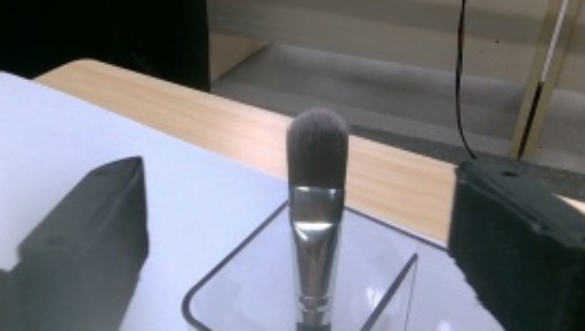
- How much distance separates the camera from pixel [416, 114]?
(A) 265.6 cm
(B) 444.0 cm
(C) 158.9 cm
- C
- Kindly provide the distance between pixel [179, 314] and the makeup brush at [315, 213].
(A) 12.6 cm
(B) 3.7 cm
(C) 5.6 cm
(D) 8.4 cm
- A
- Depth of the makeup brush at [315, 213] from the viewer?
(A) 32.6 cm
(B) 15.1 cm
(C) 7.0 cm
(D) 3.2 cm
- B
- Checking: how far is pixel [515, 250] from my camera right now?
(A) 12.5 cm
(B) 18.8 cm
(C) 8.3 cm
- C
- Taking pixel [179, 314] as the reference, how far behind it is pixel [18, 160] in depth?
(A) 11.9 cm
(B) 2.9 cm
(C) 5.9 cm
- A
